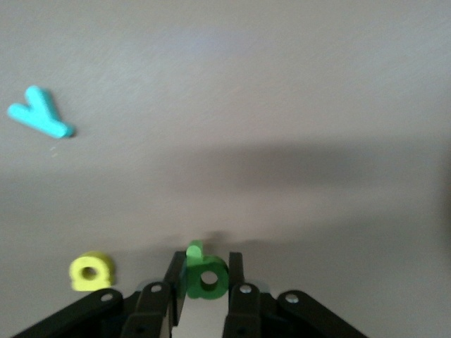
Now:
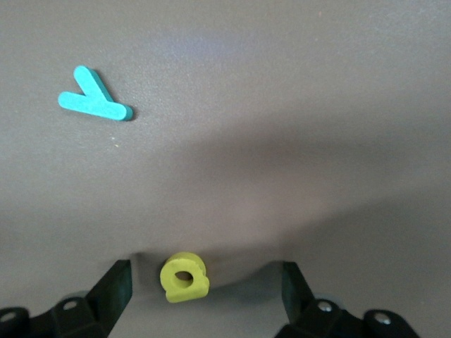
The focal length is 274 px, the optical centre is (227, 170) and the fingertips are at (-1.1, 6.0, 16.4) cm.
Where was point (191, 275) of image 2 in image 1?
[96, 271]
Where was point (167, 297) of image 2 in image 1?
[72, 286]
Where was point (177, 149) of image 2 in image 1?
[107, 166]
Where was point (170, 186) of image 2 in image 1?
[94, 196]
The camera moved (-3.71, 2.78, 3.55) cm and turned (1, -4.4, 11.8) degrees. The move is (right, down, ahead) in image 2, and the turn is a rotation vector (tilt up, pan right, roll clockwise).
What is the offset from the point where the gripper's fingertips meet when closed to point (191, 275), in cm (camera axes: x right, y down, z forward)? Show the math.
Same point in image 1: (96, 271)
Lens distortion: small
Corrected for the turn = (96, 271) rotated by (-1, 4.4, -11.8) degrees = (143, 295)
Disparity in x = 143 − 191 = -48 px
Pixels from centre = 143 − 227 = -84 px
Depth = (focal length × move right − pixels from centre × move ahead) ÷ disparity = (274 × (-3.71) − (-84) × 3.55) ÷ (-48) = (-1016.54 − (-298.2)) ÷ (-48) = -718.34 ÷ (-48) = 15.0 cm
Right of the camera = (x − centre x) × depth ÷ focal length = (191 − 227) × 15.0 ÷ 274 = -2.0 cm
Down from the camera = (y − centre y) × depth ÷ focal length = (275 − 170) × 15.0 ÷ 274 = 5.7 cm
From the fingertips = (right, down, depth) − fingertips = (-2.0, 5.7, 15.0) − (-1.1, 6.0, 16.4) = (-0.9, -0.3, -1.4) cm
Between the fingers? yes
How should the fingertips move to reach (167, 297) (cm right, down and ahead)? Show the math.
Same point in image 1: (72, 286)
Lens distortion: small
Corrected for the turn = (72, 286) rotated by (-1, 4.4, -11.8) degrees = (124, 314)
Disparity in x = 124 − 167 = -43 px
Pixels from centre = 124 − 227 = -103 px
Depth = (focal length × move right − pixels from centre × move ahead) ÷ disparity = (274 × (-3.71) − (-103) × 3.55) ÷ (-43) = (-1016.54 − (-365.65)) ÷ (-43) = -650.89 ÷ (-43) = 15.1 cm
Right of the camera = (x − centre x) × depth ÷ focal length = (167 − 227) × 15.1 ÷ 274 = -3.3 cm
Down from the camera = (y − centre y) × depth ÷ focal length = (297 − 170) × 15.1 ÷ 274 = 7.0 cm
From the fingertips = (right, down, depth) − fingertips = (-3.3, 7.0, 15.1) − (-1.1, 6.0, 16.4) = (-2.2, 1.0, -1.3) cm
Between the fingers? maybe
